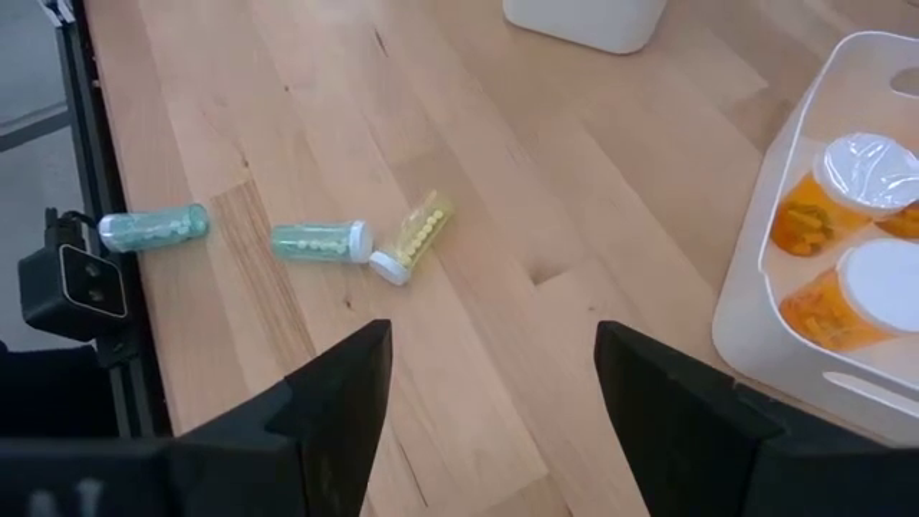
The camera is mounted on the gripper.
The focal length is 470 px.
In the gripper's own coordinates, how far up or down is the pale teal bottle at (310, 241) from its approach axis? 39 millimetres down.
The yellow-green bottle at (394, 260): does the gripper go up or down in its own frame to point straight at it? Down.
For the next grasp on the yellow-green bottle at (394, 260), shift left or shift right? Left.
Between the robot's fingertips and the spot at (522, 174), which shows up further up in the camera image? The spot at (522, 174).
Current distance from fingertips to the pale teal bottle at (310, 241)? 220 millimetres.
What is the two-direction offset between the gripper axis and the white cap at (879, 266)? 185 millimetres to the right, then 23 millimetres down.
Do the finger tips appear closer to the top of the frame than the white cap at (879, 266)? No.
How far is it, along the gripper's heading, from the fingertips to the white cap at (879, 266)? 105 millimetres.
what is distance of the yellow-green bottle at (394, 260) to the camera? 286 millimetres.
